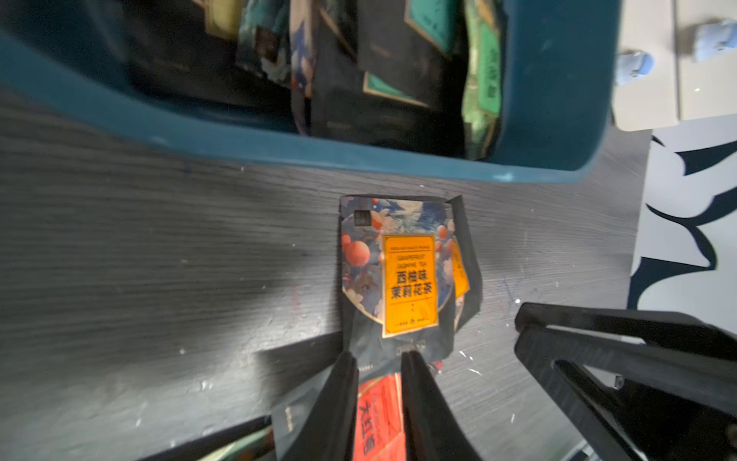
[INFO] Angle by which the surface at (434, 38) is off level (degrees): 11
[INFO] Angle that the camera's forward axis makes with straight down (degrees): 33
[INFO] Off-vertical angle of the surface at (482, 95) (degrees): 76
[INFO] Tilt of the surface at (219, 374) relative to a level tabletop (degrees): 0
